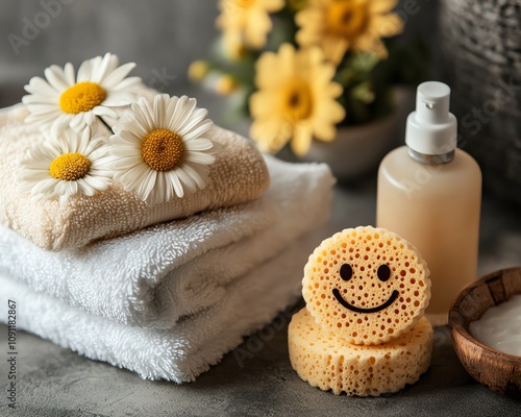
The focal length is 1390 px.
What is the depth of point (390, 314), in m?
0.84
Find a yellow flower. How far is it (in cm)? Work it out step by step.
Location: (294, 99)
Endpoints: (293, 150), (301, 50)
Span in the image = sqrt((301 - 293)^2 + (150 - 50)^2) = 100 px
True span: about 7.4 cm
Depth = focal length * true span / span in the image = 1390 * 7.4 / 100 = 102.9 cm
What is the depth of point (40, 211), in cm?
84.2
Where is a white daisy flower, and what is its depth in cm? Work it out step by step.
Location: (79, 94)
Endpoints: (29, 109), (139, 77)
Span in the image = sqrt((139 - 29)^2 + (109 - 77)^2) = 115 px
True span: about 7.4 cm
Depth = focal length * true span / span in the image = 1390 * 7.4 / 115 = 89.4 cm
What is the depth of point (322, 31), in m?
1.04
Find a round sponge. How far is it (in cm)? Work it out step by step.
Location: (357, 360)
Endpoints: (290, 353), (429, 363)
Span in the image = sqrt((429 - 290)^2 + (363 - 353)^2) = 139 px
True span: about 8.6 cm
Depth = focal length * true span / span in the image = 1390 * 8.6 / 139 = 86.0 cm
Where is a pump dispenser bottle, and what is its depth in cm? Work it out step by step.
Location: (435, 196)
Endpoints: (422, 83), (445, 321)
Span in the image = sqrt((445 - 422)^2 + (321 - 83)^2) = 239 px
True span: about 15.4 cm
Depth = focal length * true span / span in the image = 1390 * 15.4 / 239 = 89.6 cm
